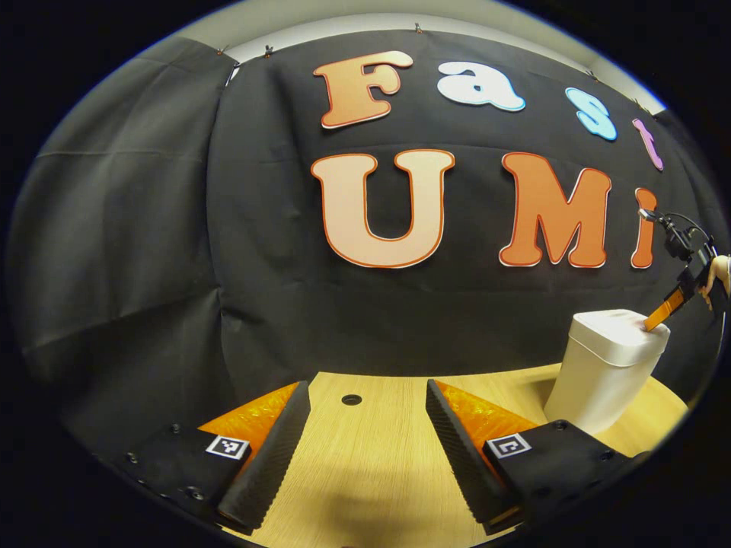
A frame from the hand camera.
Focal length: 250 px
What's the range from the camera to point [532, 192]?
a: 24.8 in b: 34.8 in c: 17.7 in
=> c: 17.7 in
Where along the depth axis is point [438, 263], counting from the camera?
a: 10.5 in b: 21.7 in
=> b: 21.7 in
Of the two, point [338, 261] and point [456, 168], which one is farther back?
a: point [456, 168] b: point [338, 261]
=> b: point [338, 261]
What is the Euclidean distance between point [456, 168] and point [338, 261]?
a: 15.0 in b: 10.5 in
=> a: 15.0 in
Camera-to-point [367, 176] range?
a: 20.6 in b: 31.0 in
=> a: 20.6 in
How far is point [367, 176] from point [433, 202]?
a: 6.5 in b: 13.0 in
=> a: 6.5 in
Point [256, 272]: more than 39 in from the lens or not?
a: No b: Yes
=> a: No
